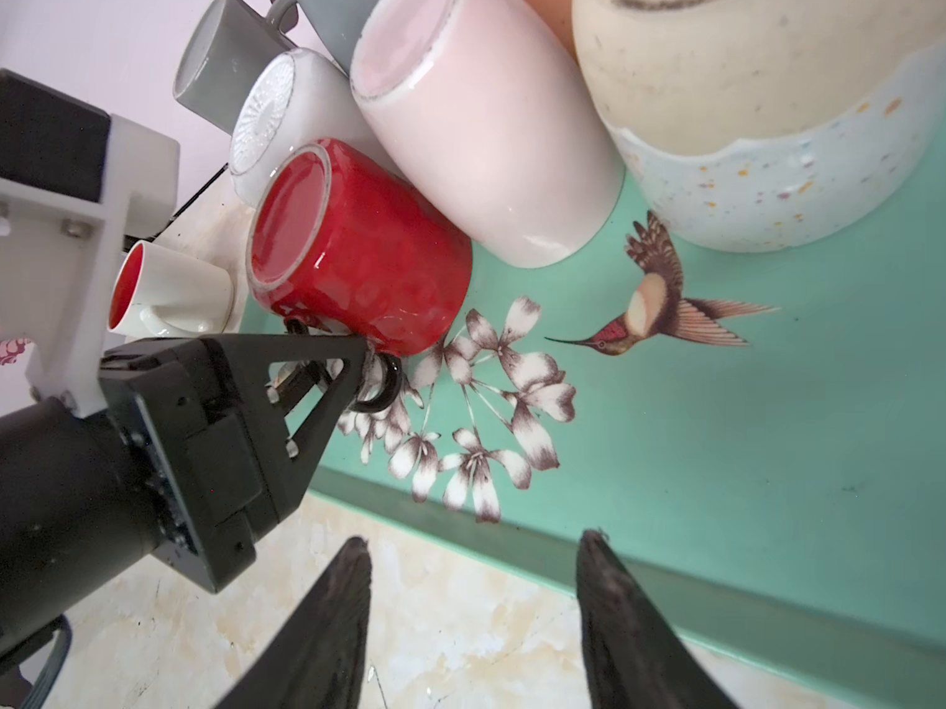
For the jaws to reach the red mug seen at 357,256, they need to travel 52mm to the left, 29mm up and 115mm forward.
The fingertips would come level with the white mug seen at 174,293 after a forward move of 294mm.
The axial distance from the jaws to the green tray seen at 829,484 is 31mm.
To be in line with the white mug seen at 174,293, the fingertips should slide 280mm to the left.
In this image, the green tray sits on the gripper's right.
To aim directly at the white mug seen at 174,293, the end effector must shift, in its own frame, down.
